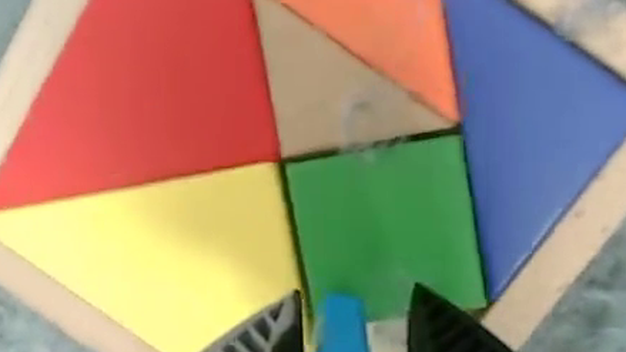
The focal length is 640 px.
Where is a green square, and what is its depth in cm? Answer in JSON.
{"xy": [382, 214], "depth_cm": 13.1}
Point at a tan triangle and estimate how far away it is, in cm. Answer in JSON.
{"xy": [332, 101], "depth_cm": 12.7}
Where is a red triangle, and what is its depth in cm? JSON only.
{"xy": [154, 94], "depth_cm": 13.1}
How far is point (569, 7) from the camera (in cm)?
12.0
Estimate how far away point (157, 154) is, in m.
0.133
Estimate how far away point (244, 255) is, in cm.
13.5
